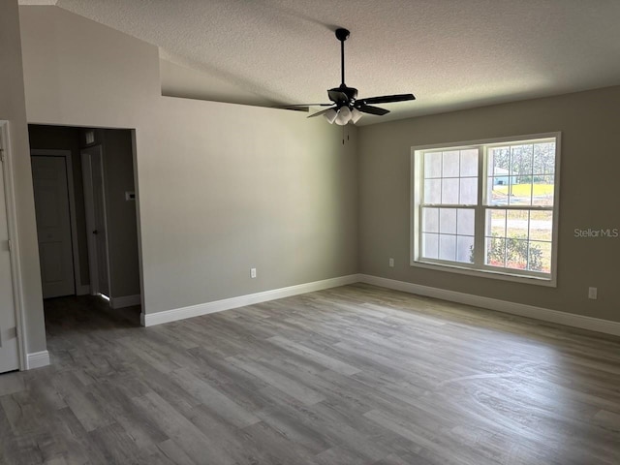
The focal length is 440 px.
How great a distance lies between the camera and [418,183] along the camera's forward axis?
6289 millimetres

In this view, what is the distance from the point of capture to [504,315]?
17.0 ft

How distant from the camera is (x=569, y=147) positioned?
467 centimetres

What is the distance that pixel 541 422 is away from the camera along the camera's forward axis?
9.27 ft

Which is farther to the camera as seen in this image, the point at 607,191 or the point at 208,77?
the point at 208,77

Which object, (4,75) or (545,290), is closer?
(4,75)

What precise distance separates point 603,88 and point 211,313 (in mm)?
4942

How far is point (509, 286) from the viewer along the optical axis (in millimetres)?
5285

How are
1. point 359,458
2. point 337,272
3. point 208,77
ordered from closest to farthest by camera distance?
point 359,458 < point 208,77 < point 337,272

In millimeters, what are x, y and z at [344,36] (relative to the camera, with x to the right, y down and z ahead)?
(311, -1776, 3961)

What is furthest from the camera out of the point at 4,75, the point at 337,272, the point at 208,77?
the point at 337,272

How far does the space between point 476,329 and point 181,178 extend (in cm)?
373

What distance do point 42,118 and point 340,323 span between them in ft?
12.1

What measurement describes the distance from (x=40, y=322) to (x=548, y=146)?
548 centimetres

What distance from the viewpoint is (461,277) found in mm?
5785

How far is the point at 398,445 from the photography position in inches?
103

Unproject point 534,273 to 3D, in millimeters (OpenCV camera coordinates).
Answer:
(2621, 481, 5113)

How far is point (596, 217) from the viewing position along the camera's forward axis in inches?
179

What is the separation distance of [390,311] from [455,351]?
4.65 feet

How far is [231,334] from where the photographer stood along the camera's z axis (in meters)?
4.67

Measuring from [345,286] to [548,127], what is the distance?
11.7ft

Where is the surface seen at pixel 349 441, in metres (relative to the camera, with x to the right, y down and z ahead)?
(0.24, 1.27, 2.67)

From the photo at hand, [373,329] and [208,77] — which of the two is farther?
[208,77]
